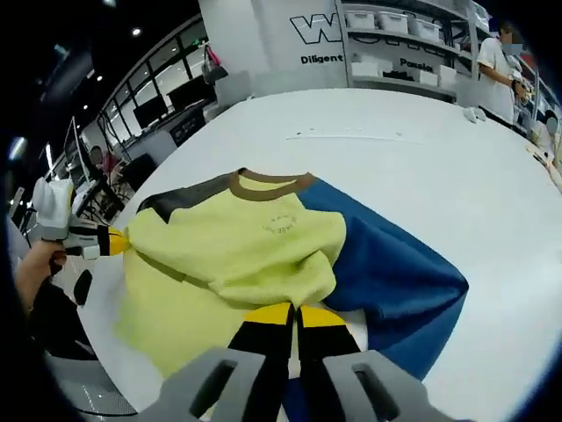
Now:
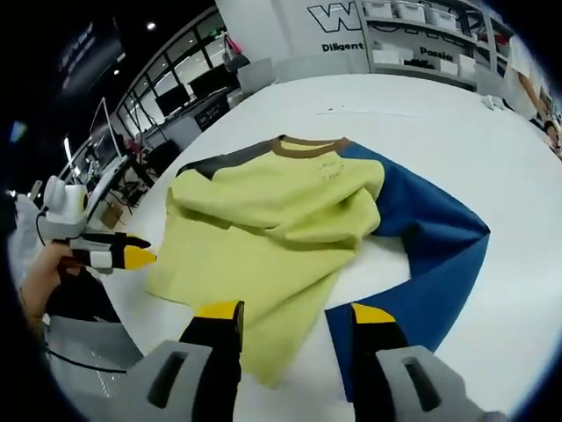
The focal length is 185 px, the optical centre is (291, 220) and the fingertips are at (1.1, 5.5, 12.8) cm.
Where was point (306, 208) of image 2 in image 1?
[257, 266]
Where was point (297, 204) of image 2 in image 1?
[249, 260]
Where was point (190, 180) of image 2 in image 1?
[146, 221]
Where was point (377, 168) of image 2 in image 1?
[337, 224]
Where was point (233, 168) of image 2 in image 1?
[188, 209]
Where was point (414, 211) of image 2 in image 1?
[376, 276]
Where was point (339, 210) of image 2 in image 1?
[291, 271]
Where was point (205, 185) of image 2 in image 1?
[160, 228]
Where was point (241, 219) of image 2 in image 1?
[193, 272]
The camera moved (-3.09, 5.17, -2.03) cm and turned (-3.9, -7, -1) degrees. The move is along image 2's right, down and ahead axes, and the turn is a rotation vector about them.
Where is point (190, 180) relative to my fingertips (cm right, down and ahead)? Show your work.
Match in image 1: (146, 221)
Lens distortion: too large to triangulate
Depth ≈ 27.4 cm
Right of the camera ≈ -17.2 cm
Down from the camera ≈ -6.7 cm
From the fingertips = (right, down, depth) - fingertips = (-17.2, -6.7, 27.4) - (1.1, 5.5, 12.8) = (-18.3, -12.2, 14.6) cm
Would the fingertips close on that exact spot? no
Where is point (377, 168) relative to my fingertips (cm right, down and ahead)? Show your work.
Match in image 1: (337, 224)
Lens distortion: too large to triangulate
Depth ≈ 18.0 cm
Right of the camera ≈ 9.2 cm
Down from the camera ≈ -5.6 cm
From the fingertips = (right, down, depth) - fingertips = (9.2, -5.6, 18.0) - (1.1, 5.5, 12.8) = (8.1, -11.1, 5.2) cm
Would the fingertips close on that exact spot? no
